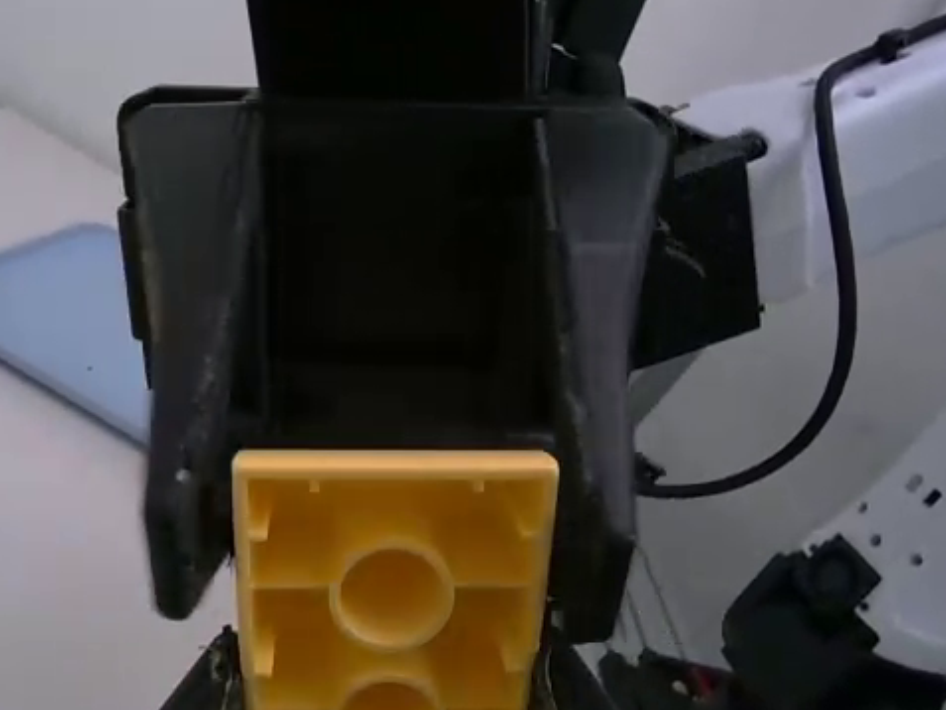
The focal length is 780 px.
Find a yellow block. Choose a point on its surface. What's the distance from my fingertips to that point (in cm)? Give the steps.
Where the fingertips would meet: at (362, 677), depth ~ 9.5 cm
Yellow block: at (391, 568), depth ~ 7.9 cm
Forward = object depth - fingertip depth = 7.9 - 9.5 = -1.6 cm
Right of the fingertips ~ 0.3 cm
Down from the fingertips ~ -1.7 cm
Distance = sqrt(forward**2 + right**2 + down**2) = sqrt((-1.6)**2 + 0.3**2 + (-1.7)**2) = 2.4 cm
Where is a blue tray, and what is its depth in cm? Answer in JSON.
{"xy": [44, 304], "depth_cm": 56.7}
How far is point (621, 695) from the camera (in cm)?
46.9
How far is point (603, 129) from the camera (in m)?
0.119
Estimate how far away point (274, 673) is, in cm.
7.8
